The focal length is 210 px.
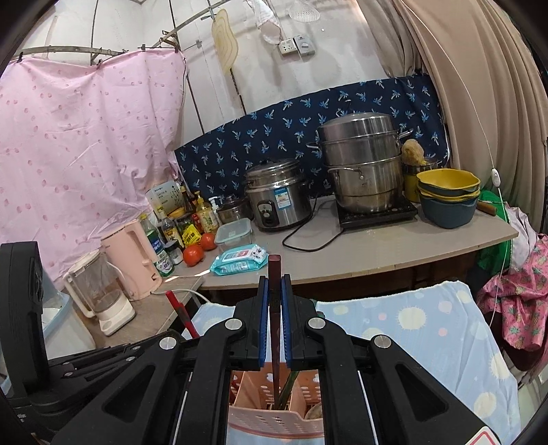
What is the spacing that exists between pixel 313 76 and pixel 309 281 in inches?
39.26

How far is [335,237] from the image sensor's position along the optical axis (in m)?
0.67

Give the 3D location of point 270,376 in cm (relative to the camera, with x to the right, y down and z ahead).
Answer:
(-0.6, 18.5, 22.2)

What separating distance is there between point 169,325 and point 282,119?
3.084ft

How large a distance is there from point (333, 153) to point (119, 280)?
83.2 centimetres

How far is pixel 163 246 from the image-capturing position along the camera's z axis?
0.82m

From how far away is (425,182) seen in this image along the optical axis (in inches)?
20.10

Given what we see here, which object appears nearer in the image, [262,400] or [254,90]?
[262,400]

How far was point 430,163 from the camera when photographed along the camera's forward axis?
2.140ft

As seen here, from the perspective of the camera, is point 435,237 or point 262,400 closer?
point 262,400

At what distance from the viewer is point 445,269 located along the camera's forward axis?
55.8 centimetres

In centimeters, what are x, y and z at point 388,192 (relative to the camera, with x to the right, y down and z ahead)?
(36.9, -12.4, 61.7)

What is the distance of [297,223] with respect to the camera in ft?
2.77

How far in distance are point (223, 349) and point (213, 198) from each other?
1.12 metres

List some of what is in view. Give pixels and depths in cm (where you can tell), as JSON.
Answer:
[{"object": "pink perforated utensil holder", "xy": [274, 418]}, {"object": "dark brown chopstick", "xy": [275, 270], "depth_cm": 11.5}]

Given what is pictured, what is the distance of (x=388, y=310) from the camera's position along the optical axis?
1.235 ft

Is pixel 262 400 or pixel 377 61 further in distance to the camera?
pixel 377 61

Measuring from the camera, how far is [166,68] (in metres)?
0.83
